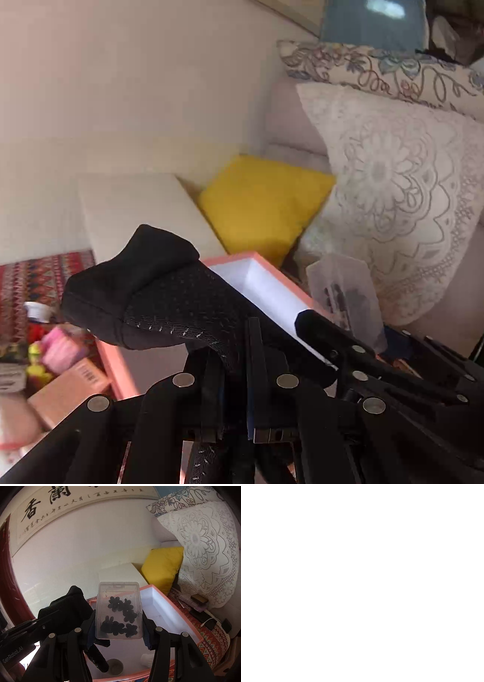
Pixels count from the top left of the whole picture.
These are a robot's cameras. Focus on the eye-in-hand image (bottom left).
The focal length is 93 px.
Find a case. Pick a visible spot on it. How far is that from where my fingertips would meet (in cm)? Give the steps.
Where the fingertips would meet: at (119, 614), depth ≈ 12.9 cm
Case: at (118, 611), depth ≈ 10.8 cm
Forward = object depth - fingertip depth = 10.8 - 12.9 = -2.1 cm
Right of the fingertips ≈ -0.1 cm
Down from the fingertips ≈ -1.0 cm
Total distance = √(forward² + right² + down²) = √((-2.1)² + (-0.1)² + (-1.0)²) = 2.3 cm
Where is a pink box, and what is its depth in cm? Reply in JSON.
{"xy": [173, 606], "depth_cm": 29.3}
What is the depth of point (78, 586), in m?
0.81
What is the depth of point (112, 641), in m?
0.34
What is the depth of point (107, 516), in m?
0.63
